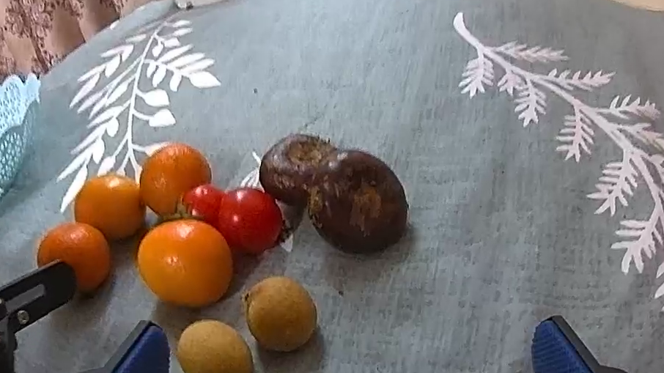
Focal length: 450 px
In a swap of the dark round fruit at (x=355, y=198) and the small orange at (x=184, y=258), is the dark round fruit at (x=355, y=198)'s trip across the image toward the right or left? Answer: left
Loading items starting from the right side of the image, is the dark round fruit at (x=355, y=198) loaded after or before the small orange at (x=184, y=258)? Answer: before
